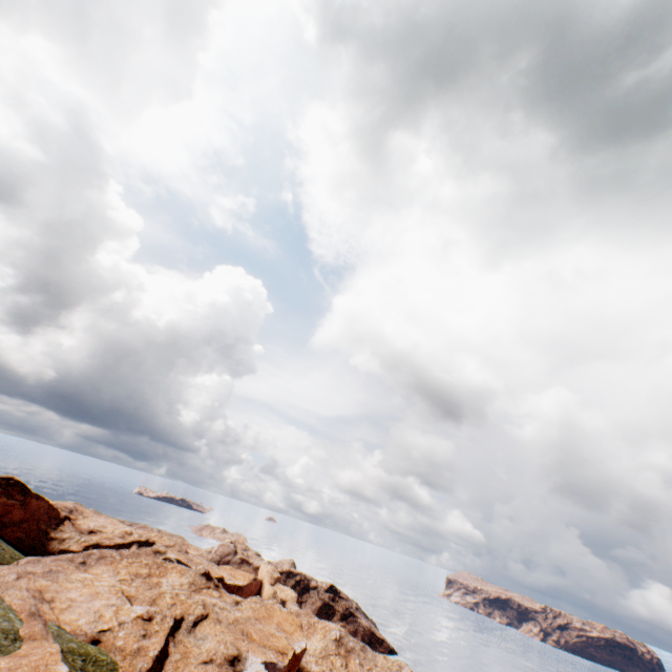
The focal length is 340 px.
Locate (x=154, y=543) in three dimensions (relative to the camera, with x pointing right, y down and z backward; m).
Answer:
(-39.72, 45.48, -73.69)

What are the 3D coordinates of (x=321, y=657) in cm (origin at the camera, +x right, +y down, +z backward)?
(-243, 5525, -5769)

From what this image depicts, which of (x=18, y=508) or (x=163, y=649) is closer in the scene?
(x=163, y=649)

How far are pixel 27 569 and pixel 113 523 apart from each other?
47.7 m

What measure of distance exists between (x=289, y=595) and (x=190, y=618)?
4713 centimetres

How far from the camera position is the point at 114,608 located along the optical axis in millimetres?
37656

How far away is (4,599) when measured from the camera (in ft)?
103

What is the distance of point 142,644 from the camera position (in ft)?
110

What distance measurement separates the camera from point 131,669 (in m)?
30.2

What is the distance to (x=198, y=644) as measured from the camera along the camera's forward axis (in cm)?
3741

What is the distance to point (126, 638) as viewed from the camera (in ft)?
110

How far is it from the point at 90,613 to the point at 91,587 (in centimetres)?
658

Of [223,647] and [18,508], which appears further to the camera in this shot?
[18,508]

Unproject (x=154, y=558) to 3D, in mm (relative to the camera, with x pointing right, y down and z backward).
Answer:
(-31906, 39119, -59188)

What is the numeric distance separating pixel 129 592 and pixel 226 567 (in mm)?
38849

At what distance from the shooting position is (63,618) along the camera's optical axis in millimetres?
32844

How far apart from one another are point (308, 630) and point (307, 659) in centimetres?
655

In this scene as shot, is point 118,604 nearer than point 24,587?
No

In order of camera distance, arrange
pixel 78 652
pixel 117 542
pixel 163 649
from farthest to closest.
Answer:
1. pixel 117 542
2. pixel 163 649
3. pixel 78 652

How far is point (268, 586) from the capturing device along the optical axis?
77.8 meters

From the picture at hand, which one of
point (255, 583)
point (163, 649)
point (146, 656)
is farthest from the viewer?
point (255, 583)

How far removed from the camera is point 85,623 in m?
33.4

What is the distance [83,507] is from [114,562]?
36888mm
